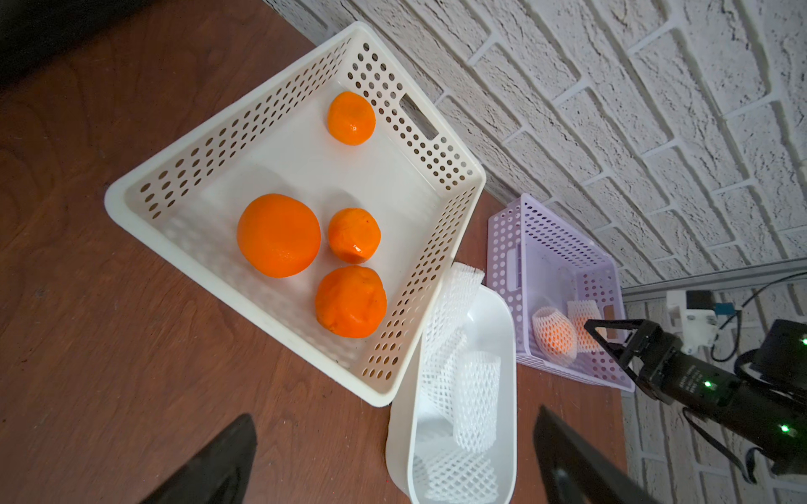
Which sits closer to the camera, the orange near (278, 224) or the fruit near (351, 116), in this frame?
The orange, it seems.
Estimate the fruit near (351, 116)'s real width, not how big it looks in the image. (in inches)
About 2 in, judging by the image.
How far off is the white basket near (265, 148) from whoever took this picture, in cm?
It's about 33 cm away.
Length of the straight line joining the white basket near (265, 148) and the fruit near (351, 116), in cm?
About 11 cm.
